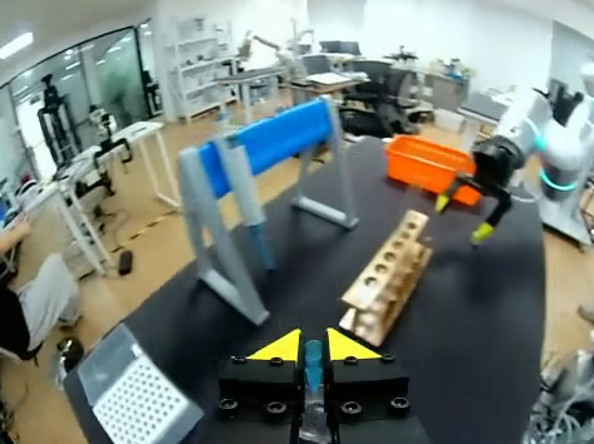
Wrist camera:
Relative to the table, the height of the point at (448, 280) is 0.000 m.
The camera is 0.380 m above the table.
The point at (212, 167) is 0.243 m above the table.
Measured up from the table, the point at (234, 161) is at 0.250 m.
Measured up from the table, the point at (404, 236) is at 0.076 m.
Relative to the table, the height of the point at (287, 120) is 0.255 m.
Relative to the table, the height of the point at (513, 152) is 0.230 m.
